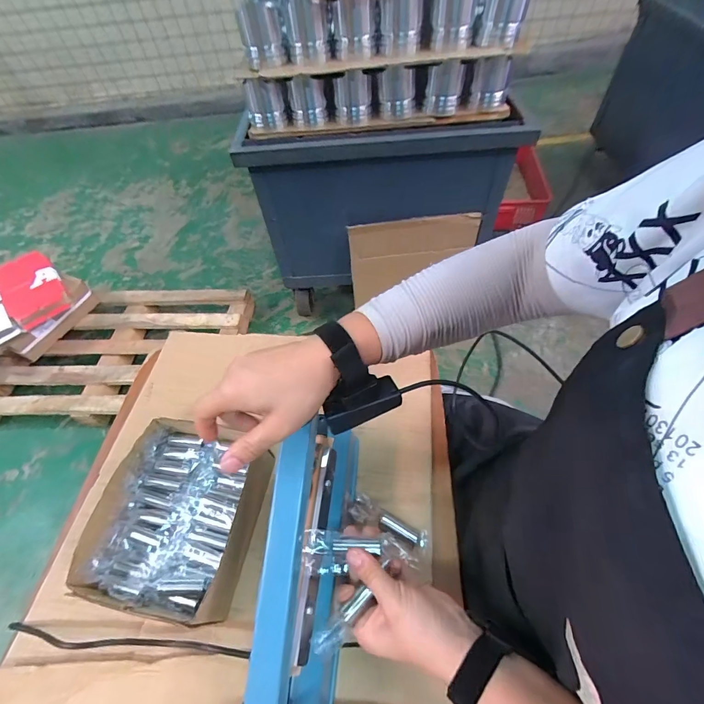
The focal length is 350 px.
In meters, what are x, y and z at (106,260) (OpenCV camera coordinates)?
(-1.233, -0.461, 1.783)

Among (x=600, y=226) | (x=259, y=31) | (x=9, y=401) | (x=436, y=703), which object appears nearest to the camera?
(x=600, y=226)

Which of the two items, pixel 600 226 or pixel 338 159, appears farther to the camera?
pixel 338 159

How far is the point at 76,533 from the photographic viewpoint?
468mm

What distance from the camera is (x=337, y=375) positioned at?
0.927ft

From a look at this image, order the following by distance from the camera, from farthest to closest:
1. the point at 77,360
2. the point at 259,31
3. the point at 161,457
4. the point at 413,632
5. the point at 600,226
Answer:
the point at 77,360
the point at 259,31
the point at 161,457
the point at 413,632
the point at 600,226

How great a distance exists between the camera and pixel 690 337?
0.174 metres

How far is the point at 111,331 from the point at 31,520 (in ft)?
2.058

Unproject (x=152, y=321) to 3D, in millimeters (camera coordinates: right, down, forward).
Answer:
(-736, -113, 1307)

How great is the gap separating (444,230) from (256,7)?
0.676 metres

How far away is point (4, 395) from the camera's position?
1.177 meters

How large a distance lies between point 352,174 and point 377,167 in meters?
0.068

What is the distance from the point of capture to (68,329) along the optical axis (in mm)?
1286

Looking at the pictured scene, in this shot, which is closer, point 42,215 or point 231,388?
point 231,388

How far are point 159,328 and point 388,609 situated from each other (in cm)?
127.6

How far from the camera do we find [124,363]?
47.90 inches

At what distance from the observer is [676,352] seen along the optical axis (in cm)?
17.5

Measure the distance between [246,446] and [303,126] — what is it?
2.867ft

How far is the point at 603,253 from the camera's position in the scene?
24.9cm

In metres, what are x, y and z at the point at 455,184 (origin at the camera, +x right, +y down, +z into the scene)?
(0.285, -0.464, 0.980)

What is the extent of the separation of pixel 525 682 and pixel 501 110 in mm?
1029

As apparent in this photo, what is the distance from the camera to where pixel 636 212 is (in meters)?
0.232

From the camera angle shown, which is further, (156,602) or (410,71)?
(410,71)
